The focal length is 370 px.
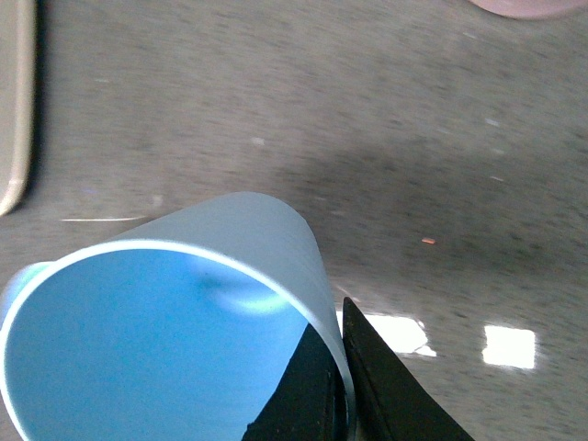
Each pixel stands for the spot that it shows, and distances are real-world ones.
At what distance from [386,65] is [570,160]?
108 mm

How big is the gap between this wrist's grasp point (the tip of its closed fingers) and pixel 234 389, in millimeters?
57

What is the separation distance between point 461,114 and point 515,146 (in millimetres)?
32

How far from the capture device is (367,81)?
21.5cm

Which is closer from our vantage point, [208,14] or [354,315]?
[354,315]

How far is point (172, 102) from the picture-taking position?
266 mm

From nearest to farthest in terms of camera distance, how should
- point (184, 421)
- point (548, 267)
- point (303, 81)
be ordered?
point (184, 421) → point (548, 267) → point (303, 81)

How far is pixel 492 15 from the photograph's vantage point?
0.630 ft

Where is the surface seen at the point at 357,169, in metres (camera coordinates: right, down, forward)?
(0.037, -0.033, 0.217)

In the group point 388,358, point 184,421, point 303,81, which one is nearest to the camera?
point 388,358

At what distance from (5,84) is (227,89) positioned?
0.547 ft

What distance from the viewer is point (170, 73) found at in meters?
0.267

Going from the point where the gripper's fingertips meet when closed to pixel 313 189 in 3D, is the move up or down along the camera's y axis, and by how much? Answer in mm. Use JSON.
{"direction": "up", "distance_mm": 44}

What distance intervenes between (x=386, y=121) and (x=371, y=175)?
0.104 ft

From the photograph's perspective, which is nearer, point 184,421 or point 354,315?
point 354,315

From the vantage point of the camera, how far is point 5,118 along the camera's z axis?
0.877ft

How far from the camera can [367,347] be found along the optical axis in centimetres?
7.8

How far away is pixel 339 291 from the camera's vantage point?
220 millimetres

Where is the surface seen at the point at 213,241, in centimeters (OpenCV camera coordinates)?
(-1.7, 0.3, 7.6)

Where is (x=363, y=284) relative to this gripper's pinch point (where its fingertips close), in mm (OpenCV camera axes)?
(32, 12, 114)

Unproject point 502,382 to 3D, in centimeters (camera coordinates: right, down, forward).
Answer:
(10.8, 8.2, 18.8)

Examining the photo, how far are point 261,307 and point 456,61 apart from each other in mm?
167

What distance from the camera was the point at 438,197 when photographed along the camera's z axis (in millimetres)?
200

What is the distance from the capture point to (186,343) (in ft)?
0.469

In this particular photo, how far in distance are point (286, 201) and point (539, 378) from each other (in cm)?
16.6

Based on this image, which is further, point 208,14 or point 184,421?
point 208,14

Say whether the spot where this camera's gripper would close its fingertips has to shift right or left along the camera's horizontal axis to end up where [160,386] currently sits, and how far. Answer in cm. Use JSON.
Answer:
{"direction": "left", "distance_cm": 5.2}
